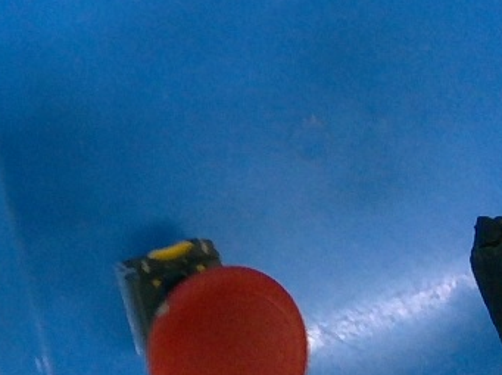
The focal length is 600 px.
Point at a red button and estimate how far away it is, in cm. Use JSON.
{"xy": [227, 350], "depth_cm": 13.7}
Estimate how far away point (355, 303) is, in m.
0.222
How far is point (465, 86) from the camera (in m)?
0.245
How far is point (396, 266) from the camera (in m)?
0.227
